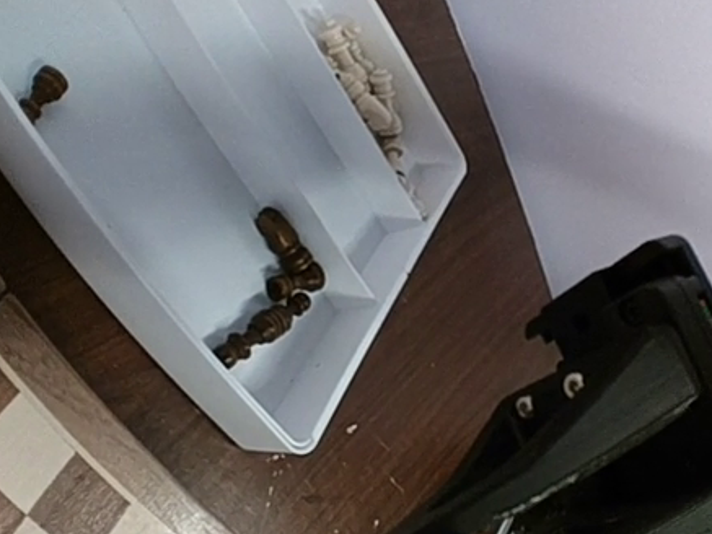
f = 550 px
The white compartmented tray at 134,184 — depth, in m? 0.242
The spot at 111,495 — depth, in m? 0.182
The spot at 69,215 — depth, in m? 0.191
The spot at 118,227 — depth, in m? 0.232
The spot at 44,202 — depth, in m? 0.194
